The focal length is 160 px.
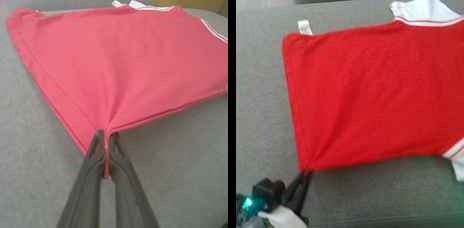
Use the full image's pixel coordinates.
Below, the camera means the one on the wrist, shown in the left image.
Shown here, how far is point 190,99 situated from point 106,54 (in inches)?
5.33

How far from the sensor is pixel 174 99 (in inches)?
7.92

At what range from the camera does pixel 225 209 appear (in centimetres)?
17.3

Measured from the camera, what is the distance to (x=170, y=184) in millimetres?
166

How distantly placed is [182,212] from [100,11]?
1.268 feet

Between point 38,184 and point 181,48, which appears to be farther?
point 181,48

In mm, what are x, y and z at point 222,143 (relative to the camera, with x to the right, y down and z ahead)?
(147, 39, 212)

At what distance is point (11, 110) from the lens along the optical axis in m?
0.164

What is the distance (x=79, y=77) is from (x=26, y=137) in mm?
98

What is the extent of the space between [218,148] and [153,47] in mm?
191

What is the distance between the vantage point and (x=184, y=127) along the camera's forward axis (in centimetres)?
20.6

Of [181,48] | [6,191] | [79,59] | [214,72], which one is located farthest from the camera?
[181,48]

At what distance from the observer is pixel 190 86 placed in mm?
227

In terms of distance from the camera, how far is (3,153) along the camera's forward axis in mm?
139

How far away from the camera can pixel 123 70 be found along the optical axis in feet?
0.720

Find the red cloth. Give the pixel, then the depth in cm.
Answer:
(125,70), 22.3 cm

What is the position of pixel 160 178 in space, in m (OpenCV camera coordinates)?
(0.051, 0.070, 0.166)

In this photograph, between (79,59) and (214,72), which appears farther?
(214,72)
